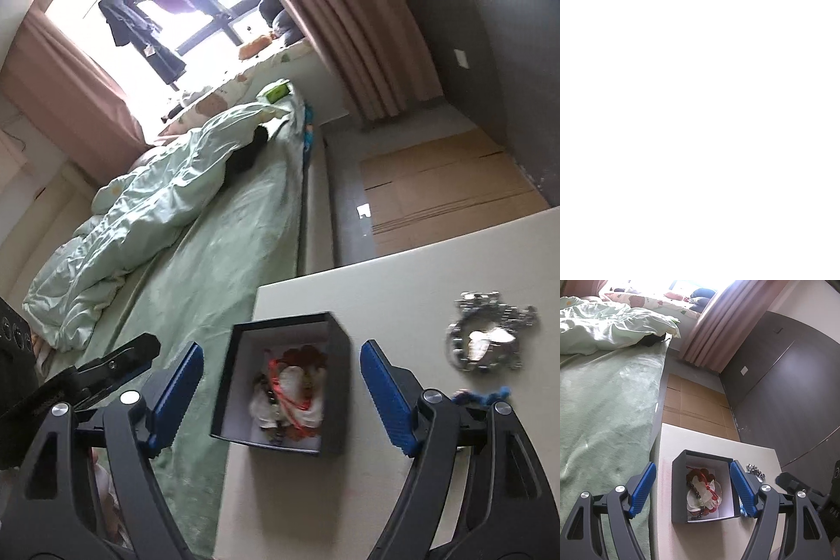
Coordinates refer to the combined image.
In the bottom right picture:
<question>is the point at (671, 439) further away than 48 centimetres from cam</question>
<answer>no</answer>
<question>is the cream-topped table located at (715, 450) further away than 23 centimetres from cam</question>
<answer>yes</answer>
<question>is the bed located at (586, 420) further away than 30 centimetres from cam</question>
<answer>no</answer>
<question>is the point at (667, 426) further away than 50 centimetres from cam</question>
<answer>no</answer>
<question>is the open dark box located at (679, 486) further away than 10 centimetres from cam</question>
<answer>yes</answer>
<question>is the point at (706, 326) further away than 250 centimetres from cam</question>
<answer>no</answer>
